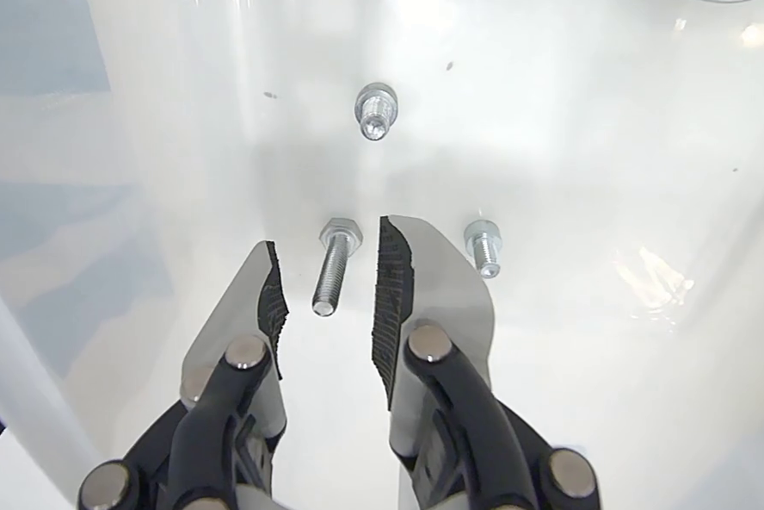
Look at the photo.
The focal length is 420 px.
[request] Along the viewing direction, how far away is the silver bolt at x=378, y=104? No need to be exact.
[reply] 0.12 metres
